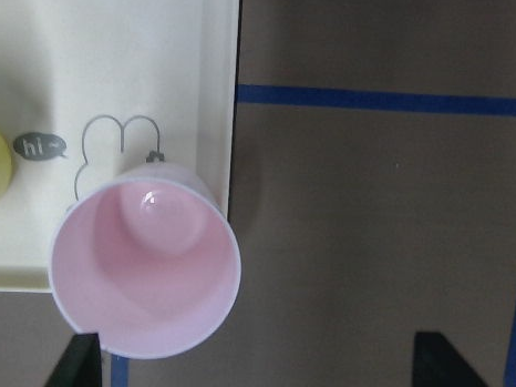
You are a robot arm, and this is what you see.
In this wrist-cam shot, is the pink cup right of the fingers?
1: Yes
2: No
2: No
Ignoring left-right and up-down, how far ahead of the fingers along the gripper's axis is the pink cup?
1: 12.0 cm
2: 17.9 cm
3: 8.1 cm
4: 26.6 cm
1: 12.0 cm
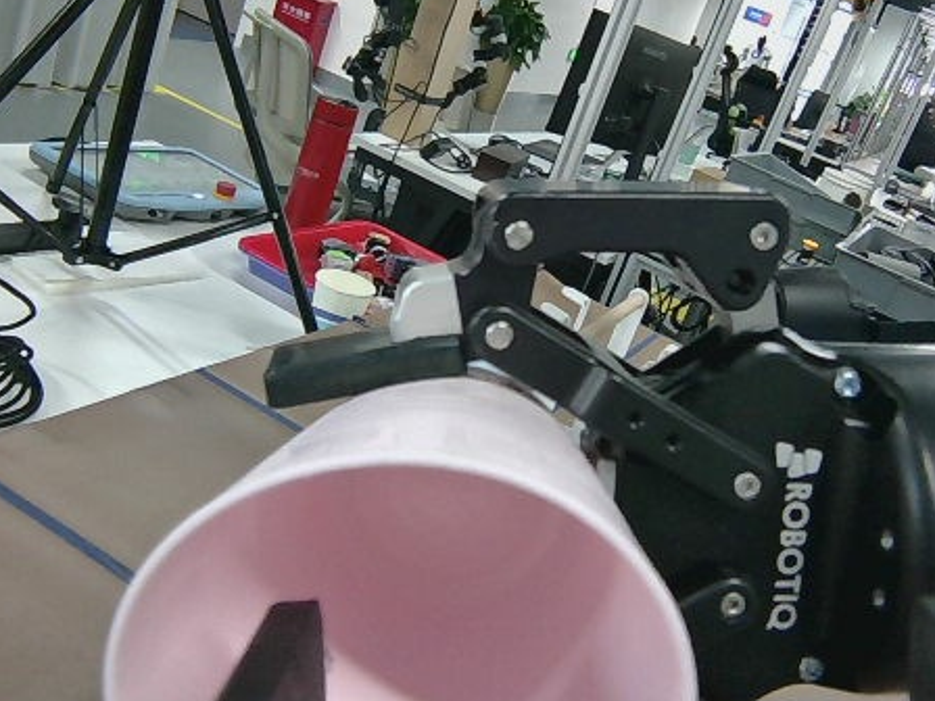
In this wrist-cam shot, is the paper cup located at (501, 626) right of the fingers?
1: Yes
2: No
2: No
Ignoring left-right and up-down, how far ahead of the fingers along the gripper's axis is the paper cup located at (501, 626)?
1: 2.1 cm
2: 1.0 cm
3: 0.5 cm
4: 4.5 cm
1: 2.1 cm
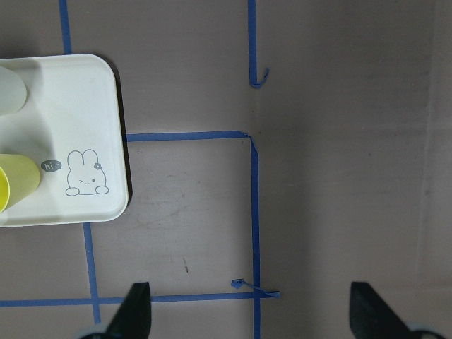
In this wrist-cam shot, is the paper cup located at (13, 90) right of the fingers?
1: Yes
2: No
2: No
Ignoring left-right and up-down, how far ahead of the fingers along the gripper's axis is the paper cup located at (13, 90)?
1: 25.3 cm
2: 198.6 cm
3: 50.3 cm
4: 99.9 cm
1: 25.3 cm
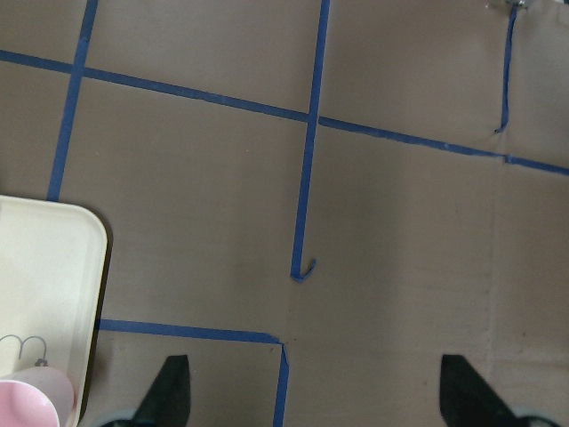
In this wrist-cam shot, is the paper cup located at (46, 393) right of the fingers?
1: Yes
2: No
2: No
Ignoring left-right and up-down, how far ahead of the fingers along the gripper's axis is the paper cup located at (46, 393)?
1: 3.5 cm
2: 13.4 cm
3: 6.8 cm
2: 13.4 cm
